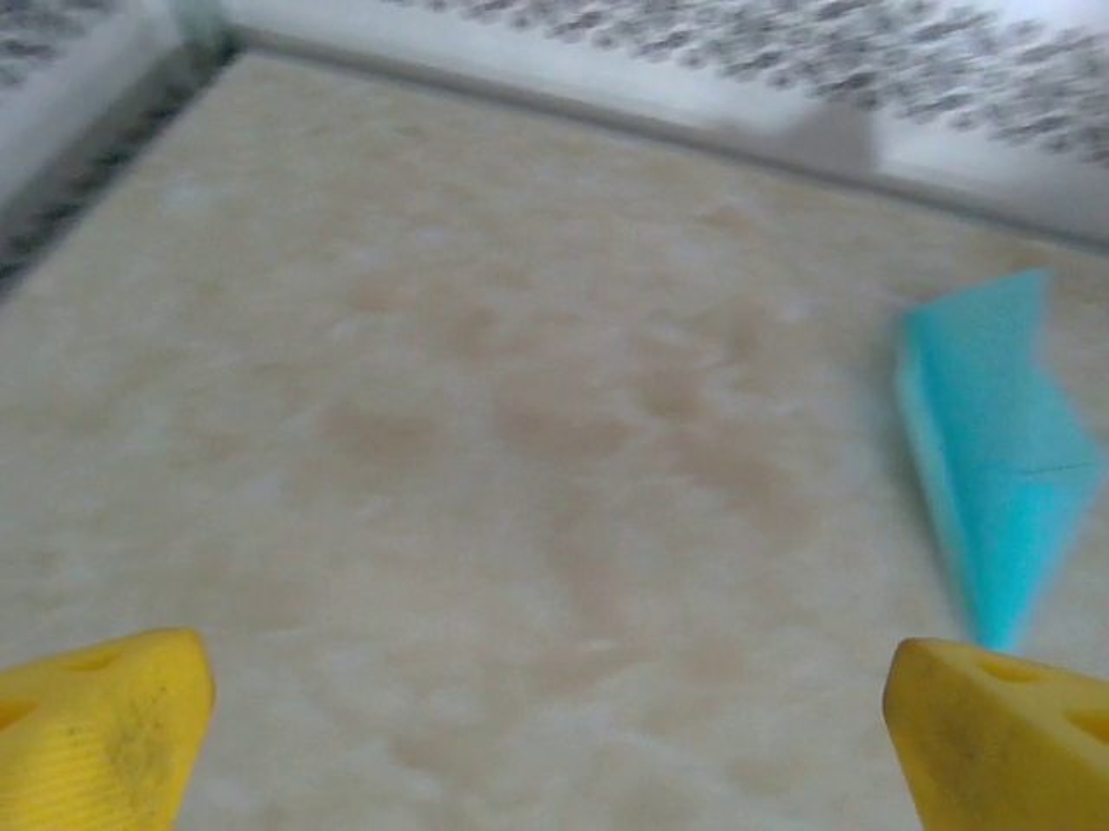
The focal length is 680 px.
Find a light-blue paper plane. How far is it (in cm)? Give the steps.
Position in the image: (1011, 466)
Edge pixels: (957, 294), (1046, 582)
Size in pixels = sqrt((1046 - 957)^2 + (582 - 294)^2) = 301 px
Real size: about 15.1 cm
Depth = focal length * real size / size in pixels = 680 * 15.1 / 301 = 34.1 cm
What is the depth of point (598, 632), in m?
0.29
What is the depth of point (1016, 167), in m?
0.45
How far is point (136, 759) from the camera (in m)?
0.08
